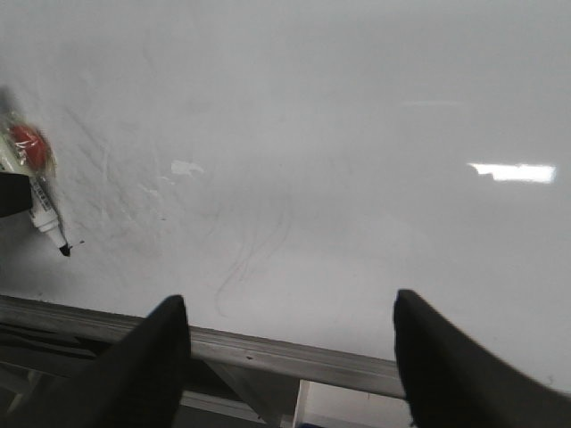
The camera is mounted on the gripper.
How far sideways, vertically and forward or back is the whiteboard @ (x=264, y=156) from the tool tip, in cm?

Left: 1.2 cm, up: 1.0 cm and forward: 14.1 cm.

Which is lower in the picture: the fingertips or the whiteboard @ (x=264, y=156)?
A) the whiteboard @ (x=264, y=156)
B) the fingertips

B

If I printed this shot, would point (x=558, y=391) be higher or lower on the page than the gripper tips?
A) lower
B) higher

A

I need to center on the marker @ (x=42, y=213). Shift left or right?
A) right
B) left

B

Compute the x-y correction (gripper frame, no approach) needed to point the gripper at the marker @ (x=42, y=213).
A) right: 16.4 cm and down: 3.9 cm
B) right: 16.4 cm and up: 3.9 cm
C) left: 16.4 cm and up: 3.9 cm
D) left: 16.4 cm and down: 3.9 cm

D

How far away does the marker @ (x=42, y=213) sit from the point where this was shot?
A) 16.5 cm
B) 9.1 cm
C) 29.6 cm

C

